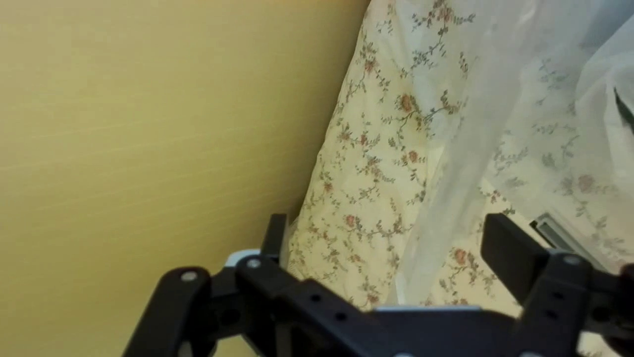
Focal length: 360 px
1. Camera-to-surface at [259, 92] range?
39.6 inches
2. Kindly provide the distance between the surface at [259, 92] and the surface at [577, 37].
29.0 inches
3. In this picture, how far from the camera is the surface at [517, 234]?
5.3 inches
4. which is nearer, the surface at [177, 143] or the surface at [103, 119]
the surface at [103, 119]
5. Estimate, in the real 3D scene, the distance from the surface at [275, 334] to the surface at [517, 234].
3.8 inches
